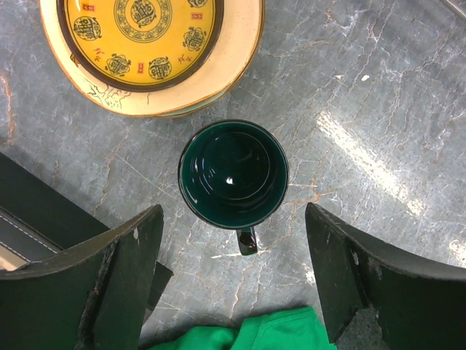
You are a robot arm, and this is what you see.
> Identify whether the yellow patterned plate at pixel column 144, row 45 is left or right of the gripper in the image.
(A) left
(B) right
A
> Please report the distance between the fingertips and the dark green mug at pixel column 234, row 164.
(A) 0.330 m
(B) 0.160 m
B
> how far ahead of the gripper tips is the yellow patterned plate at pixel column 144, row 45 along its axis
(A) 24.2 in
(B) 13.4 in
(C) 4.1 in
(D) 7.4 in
D
